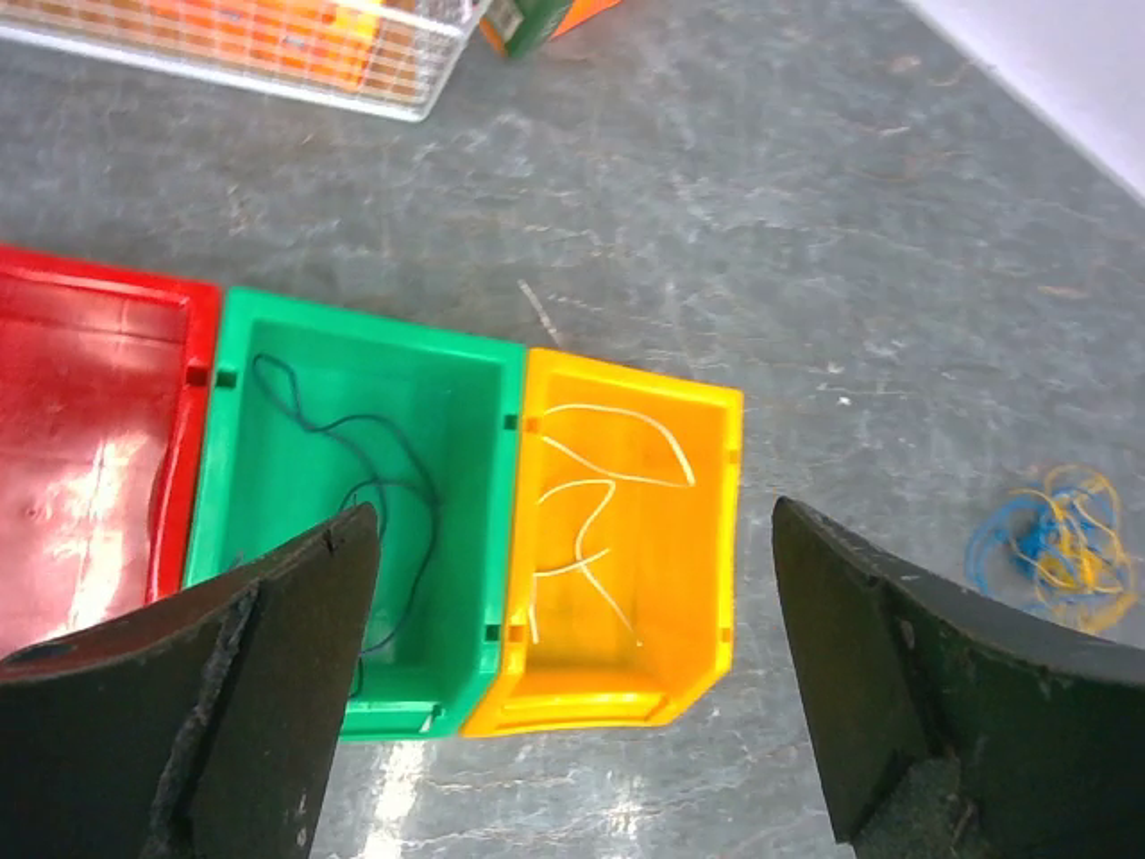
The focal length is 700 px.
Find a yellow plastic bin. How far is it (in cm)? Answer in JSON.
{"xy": [618, 607], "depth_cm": 39.9}
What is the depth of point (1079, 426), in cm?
63.8
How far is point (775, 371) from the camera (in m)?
0.48
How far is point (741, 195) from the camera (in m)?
0.48
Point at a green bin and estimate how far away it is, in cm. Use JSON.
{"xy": [328, 365], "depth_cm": 32.6}
